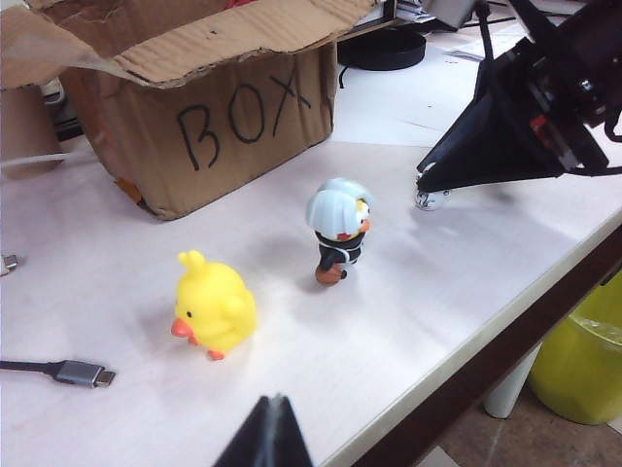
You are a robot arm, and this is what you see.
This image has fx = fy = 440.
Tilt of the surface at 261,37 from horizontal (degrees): 19°
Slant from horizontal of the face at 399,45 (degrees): 6°
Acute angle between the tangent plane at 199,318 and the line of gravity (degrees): 16°
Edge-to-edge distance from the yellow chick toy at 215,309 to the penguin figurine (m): 0.042 m
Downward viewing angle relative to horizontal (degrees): 40°
